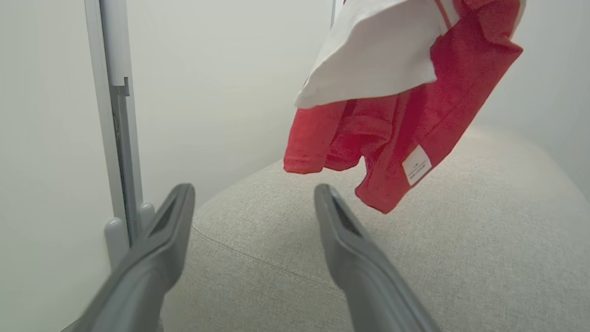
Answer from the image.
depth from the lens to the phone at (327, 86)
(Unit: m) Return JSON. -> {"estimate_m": null}
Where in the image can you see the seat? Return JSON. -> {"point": [430, 283]}
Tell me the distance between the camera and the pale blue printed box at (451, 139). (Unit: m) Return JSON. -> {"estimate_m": null}
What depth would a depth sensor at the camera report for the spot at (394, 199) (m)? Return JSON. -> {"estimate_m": 0.321}
